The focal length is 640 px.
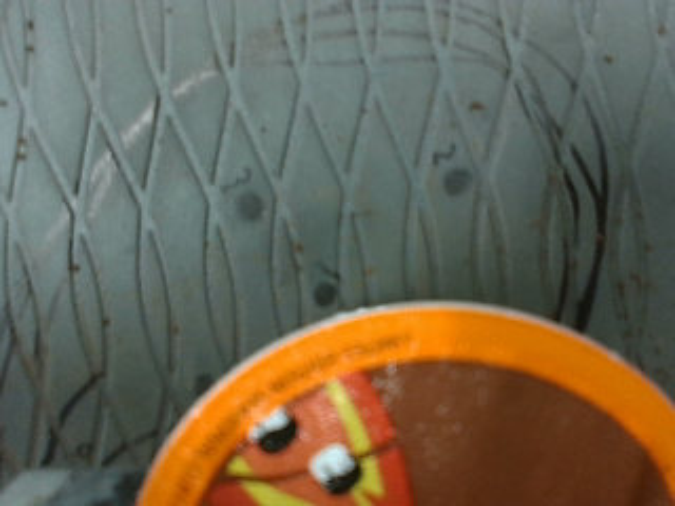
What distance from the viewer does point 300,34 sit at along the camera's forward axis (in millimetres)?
91

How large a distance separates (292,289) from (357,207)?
0.016m

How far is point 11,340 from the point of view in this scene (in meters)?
0.099

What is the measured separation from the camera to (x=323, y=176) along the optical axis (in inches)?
3.68

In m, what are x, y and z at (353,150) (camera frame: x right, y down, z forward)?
(0.001, -0.015, 0.093)

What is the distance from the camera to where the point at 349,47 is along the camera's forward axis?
0.298 ft

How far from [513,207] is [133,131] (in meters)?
0.056

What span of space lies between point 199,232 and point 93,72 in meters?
0.027

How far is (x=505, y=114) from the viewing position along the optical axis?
0.299 ft

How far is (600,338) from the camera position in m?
0.095

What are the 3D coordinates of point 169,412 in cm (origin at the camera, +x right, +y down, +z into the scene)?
(-2.7, 2.5, 10.0)

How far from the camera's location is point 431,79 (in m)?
0.091

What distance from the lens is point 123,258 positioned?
0.317 ft

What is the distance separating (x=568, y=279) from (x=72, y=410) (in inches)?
3.05
